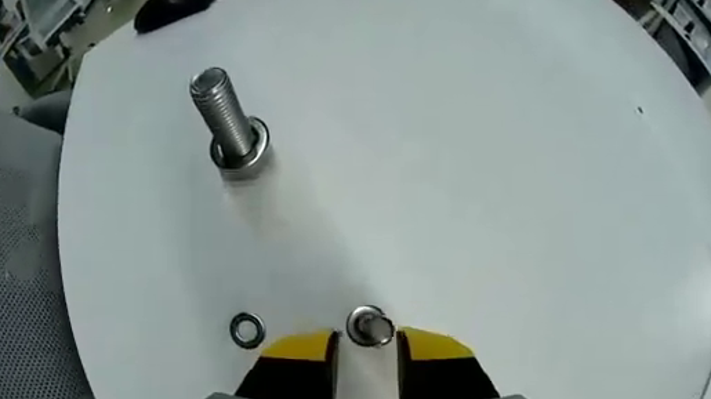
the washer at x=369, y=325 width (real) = 2.3 cm
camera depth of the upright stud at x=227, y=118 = 12.5 cm
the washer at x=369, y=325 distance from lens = 13.2 cm
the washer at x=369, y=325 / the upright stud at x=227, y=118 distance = 12.0 cm
